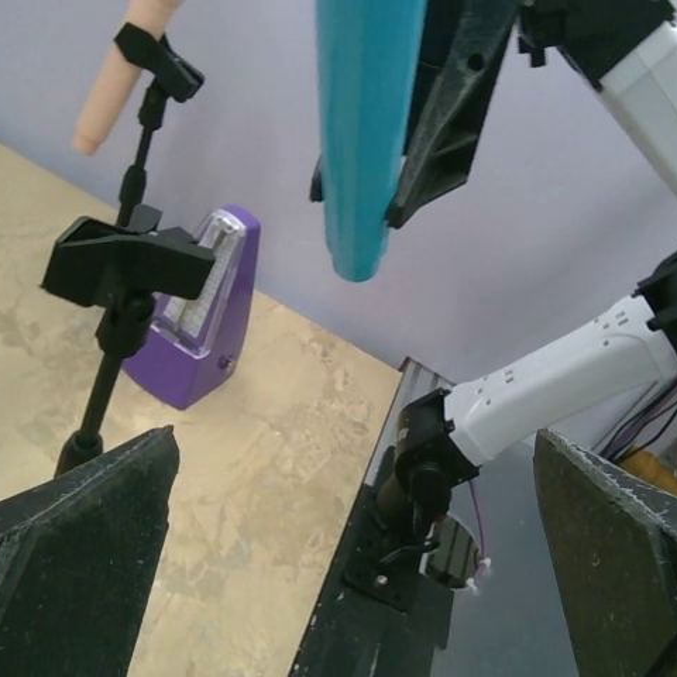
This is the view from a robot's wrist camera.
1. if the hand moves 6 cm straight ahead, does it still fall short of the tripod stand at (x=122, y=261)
yes
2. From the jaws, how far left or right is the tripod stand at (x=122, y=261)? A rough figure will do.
left by 11 cm
